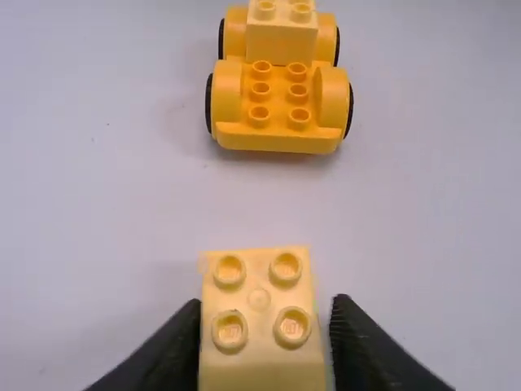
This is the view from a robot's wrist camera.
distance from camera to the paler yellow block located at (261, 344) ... 3.2 in.
